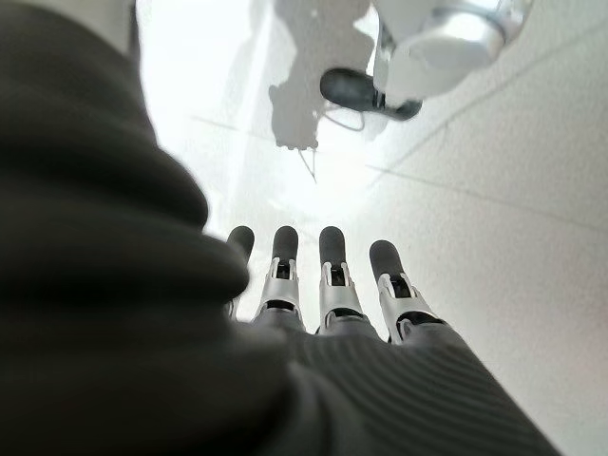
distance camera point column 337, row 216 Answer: Estimated at 0.597 meters.
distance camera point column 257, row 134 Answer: Estimated at 0.560 meters.
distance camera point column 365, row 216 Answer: Estimated at 0.592 meters.
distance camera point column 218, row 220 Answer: Estimated at 0.616 meters.
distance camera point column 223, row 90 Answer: Estimated at 0.539 meters.
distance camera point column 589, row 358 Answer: Estimated at 0.641 meters.
